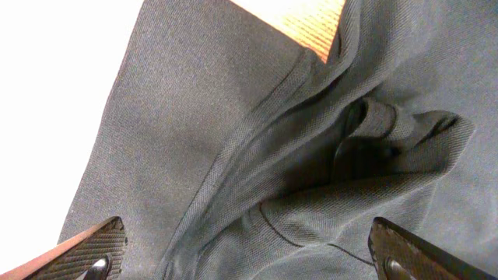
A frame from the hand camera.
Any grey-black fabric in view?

yes

